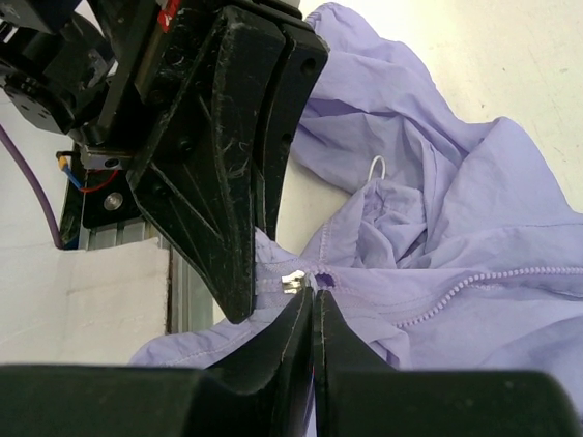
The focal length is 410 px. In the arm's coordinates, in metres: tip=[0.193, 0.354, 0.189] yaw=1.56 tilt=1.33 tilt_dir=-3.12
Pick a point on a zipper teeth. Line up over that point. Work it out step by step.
Zipper teeth: pixel (544, 271)
Where the gripper would land: (358, 372)
Error right in the picture ~ 0.121 m
Error up in the picture ~ 0.047 m
Picture right, in the arm's axes = (cos(yaw), sin(yaw)) = (cos(1.56), sin(1.56)) = (0.011, 1.000)
Picture up, in the arm's axes = (-sin(yaw), cos(yaw)) = (-1.000, 0.011)
Move = error right * picture right + error up * picture up = 0.121 * (0.011, 1.000) + 0.047 * (-1.000, 0.011) = (-0.046, 0.122) m
Target = tip + move = (0.193, 0.354) + (-0.046, 0.122) = (0.147, 0.476) m
Length of the move = sqrt((-0.046)**2 + 0.122**2) = 0.130 m
Lined up to begin with (within 0.02 m)? 0.130 >= 0.02, so no
